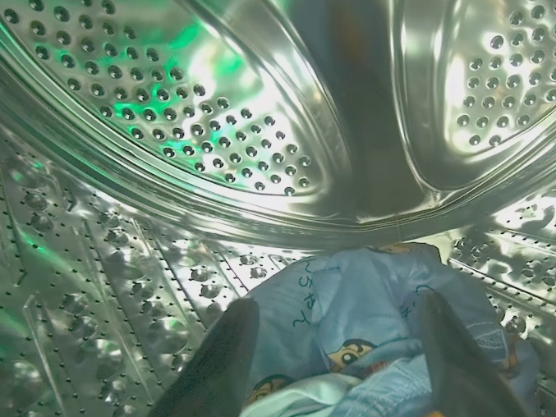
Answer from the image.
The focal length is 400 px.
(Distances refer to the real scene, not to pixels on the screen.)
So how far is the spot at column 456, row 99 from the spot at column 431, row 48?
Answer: approx. 4.3 centimetres
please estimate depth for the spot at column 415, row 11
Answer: approx. 25.9 centimetres
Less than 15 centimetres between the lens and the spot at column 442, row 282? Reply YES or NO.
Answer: NO
